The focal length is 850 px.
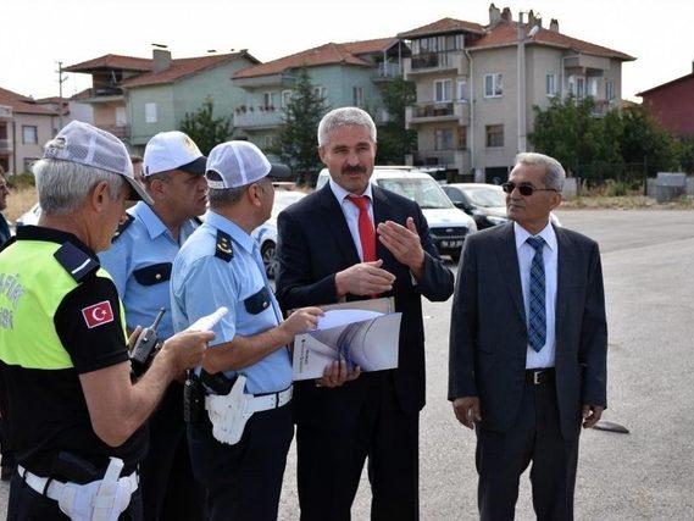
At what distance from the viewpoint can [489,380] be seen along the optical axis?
3.84 meters

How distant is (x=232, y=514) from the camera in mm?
3160

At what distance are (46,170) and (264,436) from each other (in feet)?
4.30

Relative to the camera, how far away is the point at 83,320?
7.52ft

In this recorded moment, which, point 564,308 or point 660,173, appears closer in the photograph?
point 564,308

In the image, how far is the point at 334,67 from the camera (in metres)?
62.3

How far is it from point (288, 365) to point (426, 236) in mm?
1082

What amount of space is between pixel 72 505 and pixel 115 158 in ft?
3.39

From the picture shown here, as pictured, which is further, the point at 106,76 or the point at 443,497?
the point at 106,76

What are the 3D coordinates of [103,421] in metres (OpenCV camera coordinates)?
(-0.69, 0.45, 2.37)

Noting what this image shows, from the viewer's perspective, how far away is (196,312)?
3041 mm

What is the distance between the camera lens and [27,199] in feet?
111

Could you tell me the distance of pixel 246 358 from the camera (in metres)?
3.07

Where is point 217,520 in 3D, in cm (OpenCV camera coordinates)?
(-49, 98, 319)

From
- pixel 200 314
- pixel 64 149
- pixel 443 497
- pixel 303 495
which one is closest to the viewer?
pixel 64 149

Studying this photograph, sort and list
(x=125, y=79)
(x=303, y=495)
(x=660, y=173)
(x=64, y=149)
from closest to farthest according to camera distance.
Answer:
(x=64, y=149) → (x=303, y=495) → (x=660, y=173) → (x=125, y=79)

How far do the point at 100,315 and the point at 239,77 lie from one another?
6521 centimetres

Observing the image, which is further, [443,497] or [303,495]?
[443,497]

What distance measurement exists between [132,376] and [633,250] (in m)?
18.3

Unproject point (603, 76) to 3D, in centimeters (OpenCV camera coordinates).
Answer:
(1858, -1336, 6184)

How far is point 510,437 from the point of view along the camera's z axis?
12.6 ft

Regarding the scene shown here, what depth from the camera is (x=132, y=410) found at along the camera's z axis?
95.0 inches

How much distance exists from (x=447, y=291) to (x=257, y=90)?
209 feet
